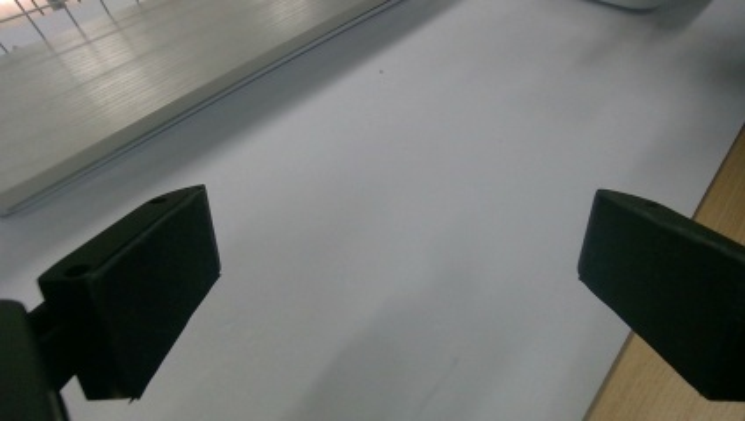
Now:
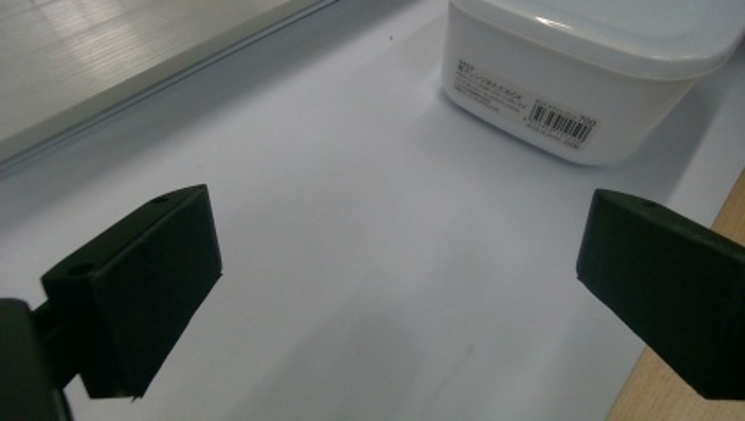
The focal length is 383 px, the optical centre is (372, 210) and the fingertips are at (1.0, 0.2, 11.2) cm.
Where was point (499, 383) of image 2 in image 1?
[485, 390]
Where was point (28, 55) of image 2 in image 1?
[49, 100]
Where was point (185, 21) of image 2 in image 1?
[193, 63]
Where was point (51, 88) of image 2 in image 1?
[69, 131]
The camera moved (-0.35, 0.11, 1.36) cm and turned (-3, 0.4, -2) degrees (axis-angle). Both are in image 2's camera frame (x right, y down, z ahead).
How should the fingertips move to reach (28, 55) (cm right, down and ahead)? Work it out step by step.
Same point in image 1: (49, 100)
Lens distortion: small
Without the rotation = (49, 100) rotated by (3, -0.4, 2) degrees = (43, 66)
Shift in x = 43 - 28 = 15 px
Pixels from centre = 43 - 372 = -329 px
Depth = (focal length * move right - pixels from centre * move ahead) / shift = (383 * (-0.35) - (-329) * 1.36) / 15 = (-134.05 - (-447.44)) / 15 = 313.39 / 15 = 20.9 cm
Right of the camera ≈ -18.9 cm
Down from the camera ≈ -8.6 cm
Offset = (right, down, depth) - fingertips = (-18.9, -8.6, 20.9) - (1.0, 0.2, 11.2) = (-19.9, -8.8, 9.7) cm
Is that point where the fingertips would close? no
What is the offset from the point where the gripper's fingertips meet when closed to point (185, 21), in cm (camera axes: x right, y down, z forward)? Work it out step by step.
Same point in image 1: (193, 63)
Lens distortion: small, but there's too little parallax to triangulate reliably
Depth ≈ 23.6 cm
Right of the camera ≈ -11.7 cm
Down from the camera ≈ -11.8 cm
Offset = (right, down, depth) - fingertips = (-11.7, -11.8, 23.6) - (1.0, 0.2, 11.2) = (-12.7, -12.0, 12.4) cm
Is that point where the fingertips would close? no
